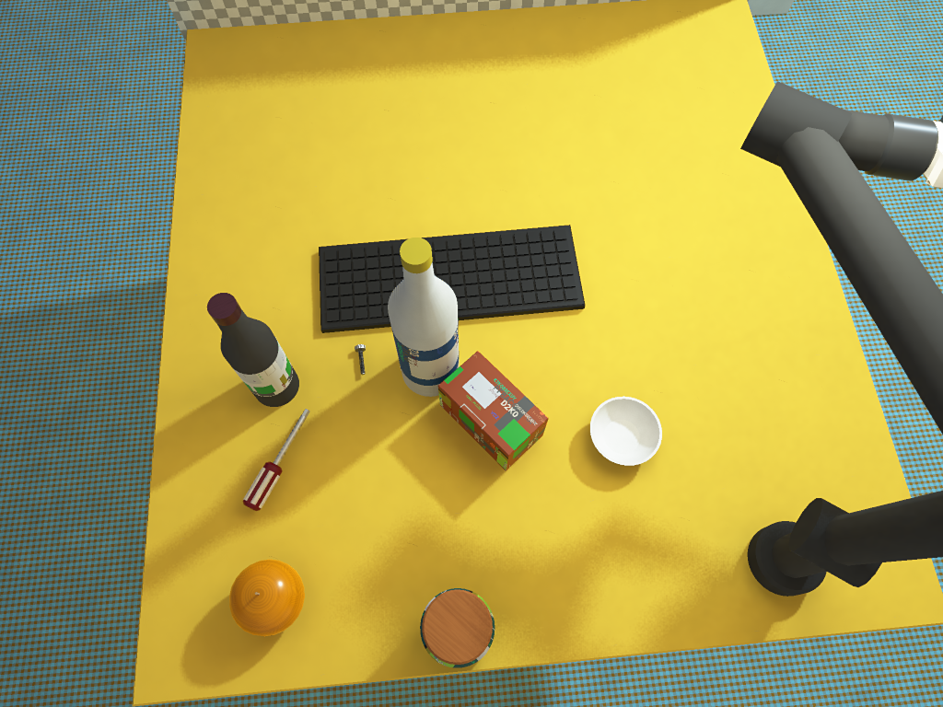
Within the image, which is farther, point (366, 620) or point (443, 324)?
point (366, 620)

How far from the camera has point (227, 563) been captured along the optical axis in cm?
86.7

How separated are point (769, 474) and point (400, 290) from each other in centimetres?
52.0

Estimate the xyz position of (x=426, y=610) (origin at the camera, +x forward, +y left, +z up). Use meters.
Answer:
(0.735, 0.045, -0.259)

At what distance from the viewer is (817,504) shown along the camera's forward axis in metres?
0.744

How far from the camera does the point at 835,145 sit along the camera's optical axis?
603 millimetres

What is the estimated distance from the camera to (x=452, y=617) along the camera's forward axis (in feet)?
2.402

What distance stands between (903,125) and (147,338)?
1.643 m

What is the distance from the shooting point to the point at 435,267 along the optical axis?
1011mm

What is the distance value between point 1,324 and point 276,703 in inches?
44.66

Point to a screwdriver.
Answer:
(271, 472)

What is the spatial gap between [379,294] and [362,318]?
42 millimetres

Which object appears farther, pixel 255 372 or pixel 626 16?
pixel 626 16

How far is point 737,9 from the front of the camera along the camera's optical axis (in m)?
1.225

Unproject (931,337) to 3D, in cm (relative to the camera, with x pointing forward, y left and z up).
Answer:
(50.7, -31.9, 1.1)

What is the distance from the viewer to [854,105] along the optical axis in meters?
2.073

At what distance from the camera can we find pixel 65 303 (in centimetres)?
181.4

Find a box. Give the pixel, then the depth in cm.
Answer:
(492,410), 86.8 cm

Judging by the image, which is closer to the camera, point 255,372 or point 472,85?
point 255,372
